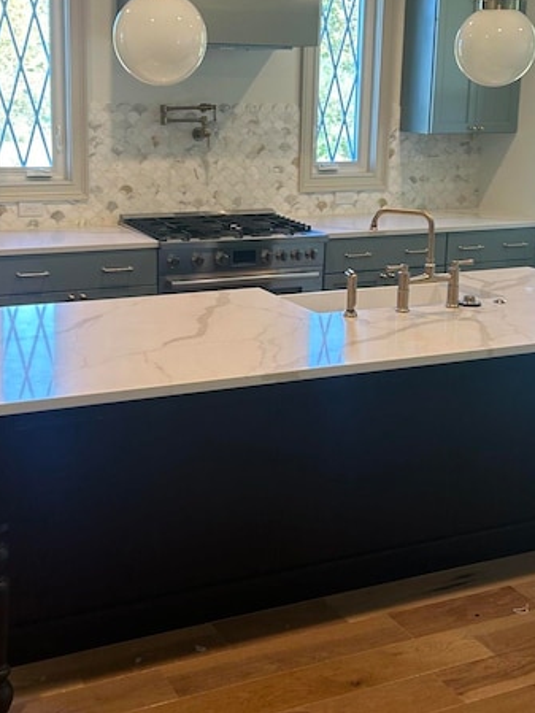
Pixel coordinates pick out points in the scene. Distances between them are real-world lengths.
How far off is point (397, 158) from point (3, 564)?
3.88 metres

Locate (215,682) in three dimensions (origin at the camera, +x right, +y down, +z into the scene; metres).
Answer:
(-0.14, 0.86, 2.72)

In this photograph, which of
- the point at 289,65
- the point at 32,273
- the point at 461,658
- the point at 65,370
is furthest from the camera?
the point at 289,65

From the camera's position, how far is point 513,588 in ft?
10.8

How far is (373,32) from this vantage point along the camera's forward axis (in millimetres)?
5421

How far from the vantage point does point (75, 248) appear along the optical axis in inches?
169

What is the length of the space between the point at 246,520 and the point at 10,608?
2.32 feet

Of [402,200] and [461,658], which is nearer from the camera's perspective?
[461,658]

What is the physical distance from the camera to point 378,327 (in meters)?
2.98

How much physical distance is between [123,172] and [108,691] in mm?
2899

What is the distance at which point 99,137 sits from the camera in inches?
190

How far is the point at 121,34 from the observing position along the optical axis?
2.57 metres

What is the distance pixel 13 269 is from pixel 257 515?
6.09 ft

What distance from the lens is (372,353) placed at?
8.84 ft

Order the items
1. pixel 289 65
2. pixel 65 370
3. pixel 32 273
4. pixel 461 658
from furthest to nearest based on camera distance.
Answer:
pixel 289 65 > pixel 32 273 > pixel 461 658 > pixel 65 370

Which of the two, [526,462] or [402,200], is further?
[402,200]

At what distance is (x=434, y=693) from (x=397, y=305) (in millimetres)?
1172

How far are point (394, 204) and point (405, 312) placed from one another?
2623mm

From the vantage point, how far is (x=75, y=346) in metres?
2.65

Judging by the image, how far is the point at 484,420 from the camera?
3.22m

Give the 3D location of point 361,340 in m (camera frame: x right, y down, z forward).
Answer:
(0.26, -0.05, 2.81)

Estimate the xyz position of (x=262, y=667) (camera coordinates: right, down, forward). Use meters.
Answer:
(-0.01, 0.85, 2.80)
